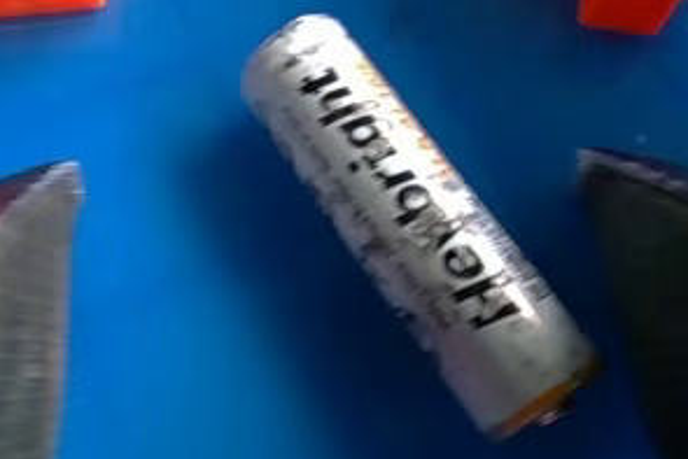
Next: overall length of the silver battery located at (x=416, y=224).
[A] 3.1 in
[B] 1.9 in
B
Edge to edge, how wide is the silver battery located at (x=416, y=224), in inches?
0.5 in
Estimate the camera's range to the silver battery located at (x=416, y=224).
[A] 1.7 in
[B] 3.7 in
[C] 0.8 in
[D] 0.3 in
B
